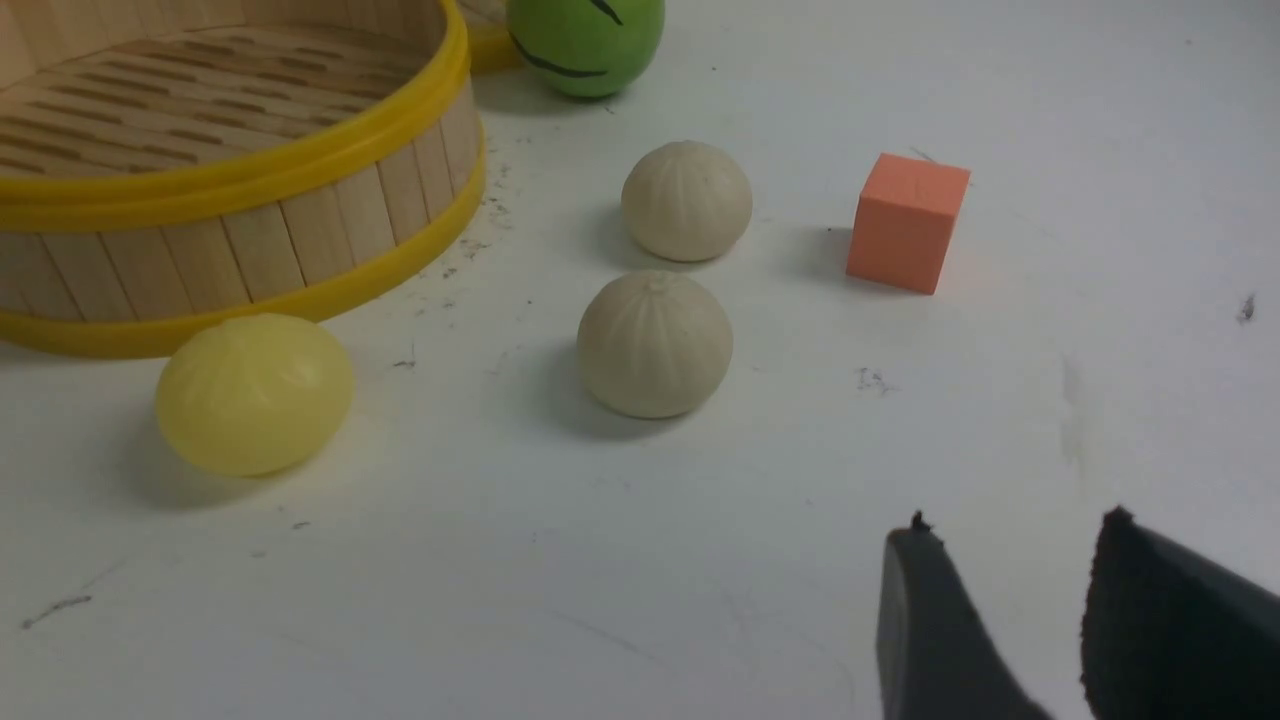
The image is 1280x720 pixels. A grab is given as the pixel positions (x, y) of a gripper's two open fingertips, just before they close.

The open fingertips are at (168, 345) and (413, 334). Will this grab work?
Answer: No

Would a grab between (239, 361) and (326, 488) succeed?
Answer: Yes

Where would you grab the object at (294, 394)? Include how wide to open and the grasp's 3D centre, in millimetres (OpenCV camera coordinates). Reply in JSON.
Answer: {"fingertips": [[128, 435], [403, 412]], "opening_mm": 82, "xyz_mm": [-120, 15, 279]}

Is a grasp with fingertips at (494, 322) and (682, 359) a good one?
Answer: No

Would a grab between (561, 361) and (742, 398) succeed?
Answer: Yes

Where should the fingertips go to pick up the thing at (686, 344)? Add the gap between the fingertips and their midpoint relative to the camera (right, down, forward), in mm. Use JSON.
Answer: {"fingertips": [[525, 414], [768, 325]], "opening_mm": 90, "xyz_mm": [-2, -3, 296]}

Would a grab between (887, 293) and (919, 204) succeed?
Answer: Yes

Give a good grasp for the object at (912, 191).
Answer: [[831, 229], [979, 262]]

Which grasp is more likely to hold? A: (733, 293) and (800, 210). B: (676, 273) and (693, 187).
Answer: B

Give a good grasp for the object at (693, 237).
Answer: [[571, 225], [798, 218]]

